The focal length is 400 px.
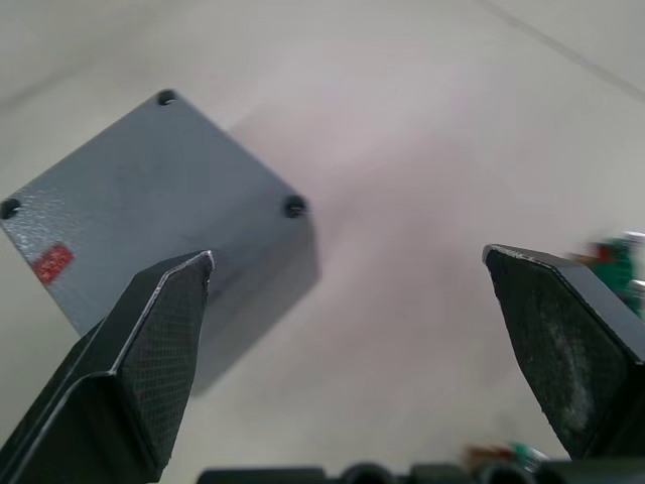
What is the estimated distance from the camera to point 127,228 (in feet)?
0.38

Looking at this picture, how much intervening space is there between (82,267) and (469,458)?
119 millimetres

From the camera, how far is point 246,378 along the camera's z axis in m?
0.15

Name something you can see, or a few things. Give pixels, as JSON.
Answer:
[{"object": "box", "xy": [265, 301]}]

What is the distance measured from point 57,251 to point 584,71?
23.9 centimetres

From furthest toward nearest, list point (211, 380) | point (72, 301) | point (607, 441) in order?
point (211, 380) → point (72, 301) → point (607, 441)

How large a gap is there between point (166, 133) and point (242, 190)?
0.121ft

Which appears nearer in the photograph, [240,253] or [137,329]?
[137,329]

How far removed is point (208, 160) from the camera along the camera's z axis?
0.12m

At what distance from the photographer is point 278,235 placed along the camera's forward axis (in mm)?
110

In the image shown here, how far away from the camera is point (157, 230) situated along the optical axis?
113 mm

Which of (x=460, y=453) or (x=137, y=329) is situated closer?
(x=137, y=329)

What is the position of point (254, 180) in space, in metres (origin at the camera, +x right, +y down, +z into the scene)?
(-0.020, -0.018, 0.119)

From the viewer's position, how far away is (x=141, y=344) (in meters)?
0.06

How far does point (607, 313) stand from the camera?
64mm

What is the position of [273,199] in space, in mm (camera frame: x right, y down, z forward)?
(-14, -12, 116)

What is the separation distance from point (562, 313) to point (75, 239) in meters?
0.12

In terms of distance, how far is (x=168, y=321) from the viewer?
75 millimetres
